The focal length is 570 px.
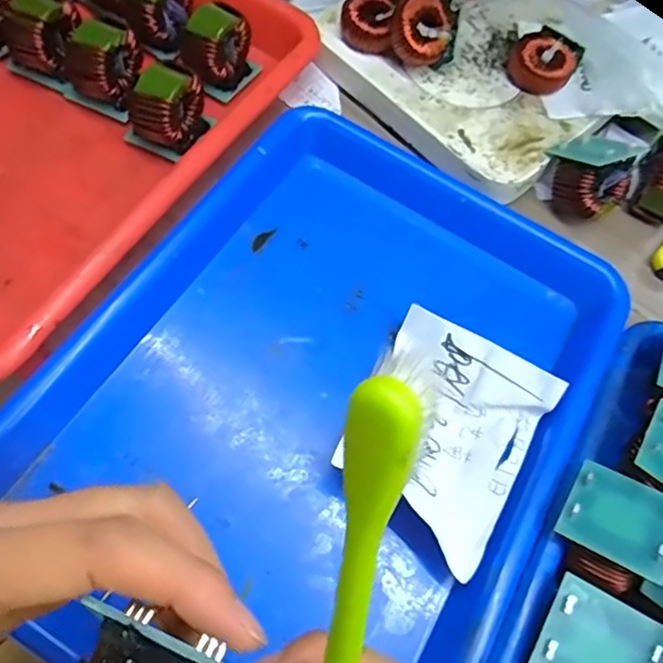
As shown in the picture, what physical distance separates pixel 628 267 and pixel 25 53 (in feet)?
1.44

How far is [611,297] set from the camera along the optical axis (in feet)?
1.13

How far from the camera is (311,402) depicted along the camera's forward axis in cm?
32.4

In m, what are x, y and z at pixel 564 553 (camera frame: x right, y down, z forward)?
(0.112, 0.107, 0.276)

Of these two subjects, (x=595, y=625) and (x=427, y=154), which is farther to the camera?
(x=427, y=154)

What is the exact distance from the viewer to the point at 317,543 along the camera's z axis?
0.955 ft

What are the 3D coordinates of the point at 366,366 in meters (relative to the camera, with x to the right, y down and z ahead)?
(0.020, 0.020, 0.335)

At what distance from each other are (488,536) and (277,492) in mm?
108

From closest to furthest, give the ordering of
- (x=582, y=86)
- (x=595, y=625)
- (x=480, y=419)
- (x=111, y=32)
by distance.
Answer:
1. (x=595, y=625)
2. (x=480, y=419)
3. (x=111, y=32)
4. (x=582, y=86)

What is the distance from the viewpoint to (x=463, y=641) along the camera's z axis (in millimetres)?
260

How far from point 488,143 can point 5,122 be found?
12.77 inches

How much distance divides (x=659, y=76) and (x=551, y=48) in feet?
0.25

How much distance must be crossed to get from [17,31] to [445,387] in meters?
0.36

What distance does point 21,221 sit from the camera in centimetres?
35.2

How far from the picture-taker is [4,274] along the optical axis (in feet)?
1.10

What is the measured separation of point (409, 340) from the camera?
1.087 ft

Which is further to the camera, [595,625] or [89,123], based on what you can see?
[89,123]

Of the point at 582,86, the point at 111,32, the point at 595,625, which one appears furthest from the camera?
the point at 582,86

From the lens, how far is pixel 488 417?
323 mm

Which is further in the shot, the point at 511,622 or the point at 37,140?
the point at 37,140

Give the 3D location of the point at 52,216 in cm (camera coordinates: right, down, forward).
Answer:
(-17.4, -7.2, 35.8)

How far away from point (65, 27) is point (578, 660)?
456 millimetres

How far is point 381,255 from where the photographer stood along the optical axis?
0.37 metres
